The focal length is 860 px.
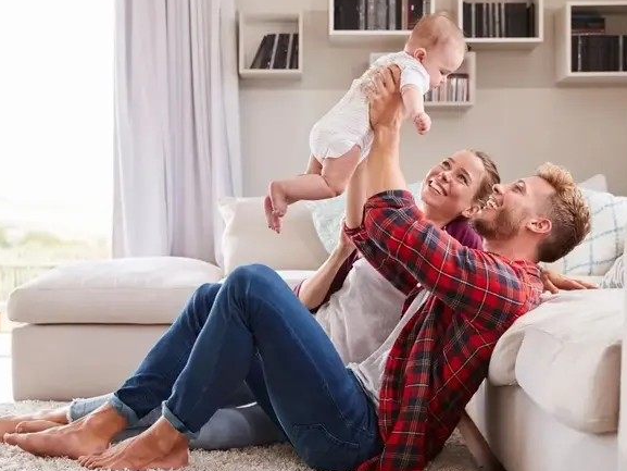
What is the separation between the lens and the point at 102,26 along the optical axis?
449 cm

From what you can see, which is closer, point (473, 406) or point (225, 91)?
point (473, 406)

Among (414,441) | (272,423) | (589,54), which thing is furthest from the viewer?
(589,54)

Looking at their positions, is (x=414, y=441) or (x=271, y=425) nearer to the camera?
(x=414, y=441)

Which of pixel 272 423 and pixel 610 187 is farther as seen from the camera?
pixel 610 187

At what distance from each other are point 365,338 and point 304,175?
41cm

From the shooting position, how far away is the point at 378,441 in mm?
1775

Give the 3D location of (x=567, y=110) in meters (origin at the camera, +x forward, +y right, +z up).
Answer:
(4.21, 1.25, 0.62)

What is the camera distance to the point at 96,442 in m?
1.89

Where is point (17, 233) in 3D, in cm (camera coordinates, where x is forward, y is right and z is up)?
(463, -158, 1)

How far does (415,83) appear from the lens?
198 cm

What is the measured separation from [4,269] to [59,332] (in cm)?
189

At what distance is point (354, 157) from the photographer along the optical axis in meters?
1.96

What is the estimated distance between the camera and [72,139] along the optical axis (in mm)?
4525

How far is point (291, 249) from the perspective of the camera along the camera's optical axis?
3432 millimetres

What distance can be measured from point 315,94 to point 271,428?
2483 millimetres

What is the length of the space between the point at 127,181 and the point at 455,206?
2570 mm

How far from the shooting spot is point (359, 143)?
77.2 inches

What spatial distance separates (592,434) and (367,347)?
806 mm

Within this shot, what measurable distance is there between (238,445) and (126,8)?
2.78m

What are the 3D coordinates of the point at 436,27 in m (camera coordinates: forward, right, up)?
(2.11, 0.30, 0.51)

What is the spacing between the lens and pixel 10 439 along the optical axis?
1.99 m

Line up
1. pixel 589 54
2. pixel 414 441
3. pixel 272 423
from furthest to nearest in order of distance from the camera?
pixel 589 54 > pixel 272 423 > pixel 414 441
